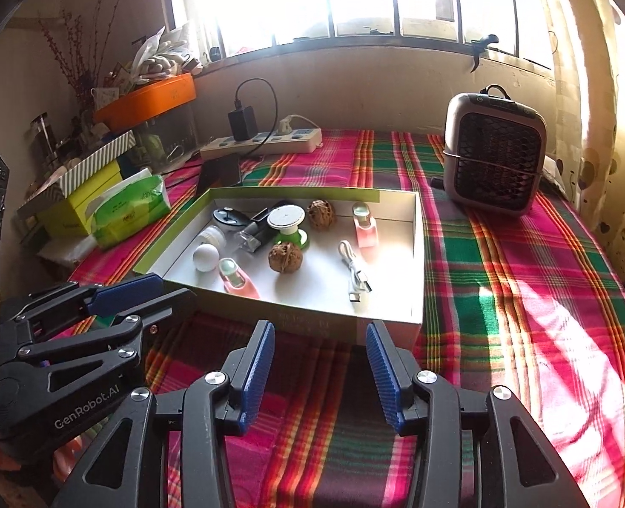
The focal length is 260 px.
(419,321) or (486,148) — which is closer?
(419,321)

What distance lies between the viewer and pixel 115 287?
4.93 inches

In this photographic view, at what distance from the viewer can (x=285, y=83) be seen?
512 mm

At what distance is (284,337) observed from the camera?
178 millimetres

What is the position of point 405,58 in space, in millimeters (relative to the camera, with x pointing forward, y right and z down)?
(407, 189, -409)

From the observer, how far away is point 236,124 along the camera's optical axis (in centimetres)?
45.8

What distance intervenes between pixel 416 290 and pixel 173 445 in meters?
0.197

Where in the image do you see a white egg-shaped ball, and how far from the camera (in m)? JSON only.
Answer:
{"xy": [206, 257], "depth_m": 0.227}

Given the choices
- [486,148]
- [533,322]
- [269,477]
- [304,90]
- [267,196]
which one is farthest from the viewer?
[304,90]

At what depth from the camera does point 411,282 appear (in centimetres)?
19.8

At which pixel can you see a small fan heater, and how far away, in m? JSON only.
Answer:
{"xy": [494, 155], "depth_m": 0.208}

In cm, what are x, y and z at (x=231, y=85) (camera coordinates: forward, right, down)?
(53.3, -20.3, -41.9)

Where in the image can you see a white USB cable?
[354,272]

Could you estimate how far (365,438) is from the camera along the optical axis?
4.72 inches

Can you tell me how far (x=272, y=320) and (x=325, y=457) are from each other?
0.314ft

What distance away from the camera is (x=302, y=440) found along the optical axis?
0.406 ft

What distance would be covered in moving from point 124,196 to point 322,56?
47.7 cm

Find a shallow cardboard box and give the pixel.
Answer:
(388, 321)

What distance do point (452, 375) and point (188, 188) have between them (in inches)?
17.50

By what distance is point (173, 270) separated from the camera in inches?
9.71

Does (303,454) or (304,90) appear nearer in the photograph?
(303,454)
